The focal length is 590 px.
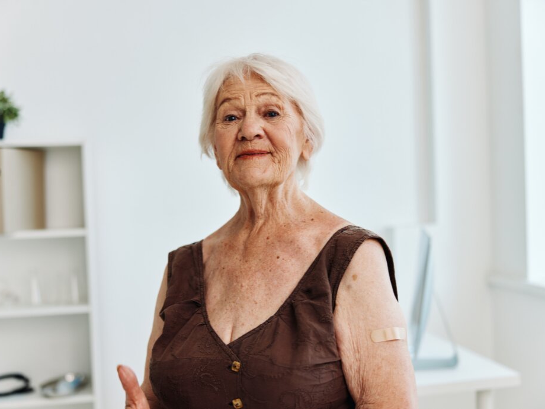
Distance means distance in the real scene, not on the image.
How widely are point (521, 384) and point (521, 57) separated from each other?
5.37 feet

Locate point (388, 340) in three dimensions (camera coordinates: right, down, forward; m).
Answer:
(0.23, 0.26, 1.14)

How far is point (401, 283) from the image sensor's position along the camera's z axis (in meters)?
3.17

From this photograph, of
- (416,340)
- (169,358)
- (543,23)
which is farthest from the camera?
(543,23)

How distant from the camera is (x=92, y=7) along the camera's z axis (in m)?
2.95

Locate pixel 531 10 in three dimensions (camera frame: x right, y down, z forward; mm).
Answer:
(1291, -967, 2927)

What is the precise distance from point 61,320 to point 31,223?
20.6 inches

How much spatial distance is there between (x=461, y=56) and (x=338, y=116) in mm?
779

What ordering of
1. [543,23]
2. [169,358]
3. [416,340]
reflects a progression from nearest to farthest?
1. [169,358]
2. [416,340]
3. [543,23]

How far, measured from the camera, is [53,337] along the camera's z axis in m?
2.94

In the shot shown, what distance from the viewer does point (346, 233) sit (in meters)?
1.27

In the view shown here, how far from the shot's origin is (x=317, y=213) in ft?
4.58

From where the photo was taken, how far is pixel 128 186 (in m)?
2.98

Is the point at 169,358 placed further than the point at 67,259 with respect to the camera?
No

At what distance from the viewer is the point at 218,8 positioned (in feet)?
10.0

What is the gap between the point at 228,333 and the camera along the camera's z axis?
1258mm

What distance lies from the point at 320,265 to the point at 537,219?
6.86ft

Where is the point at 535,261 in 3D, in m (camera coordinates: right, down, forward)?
(1.32, 0.28, 2.94)

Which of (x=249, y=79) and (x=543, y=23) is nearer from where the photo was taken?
(x=249, y=79)

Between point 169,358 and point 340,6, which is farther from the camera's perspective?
point 340,6

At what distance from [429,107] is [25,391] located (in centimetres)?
252

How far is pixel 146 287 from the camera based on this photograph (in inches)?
118

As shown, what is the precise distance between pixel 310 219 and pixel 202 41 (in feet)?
6.39
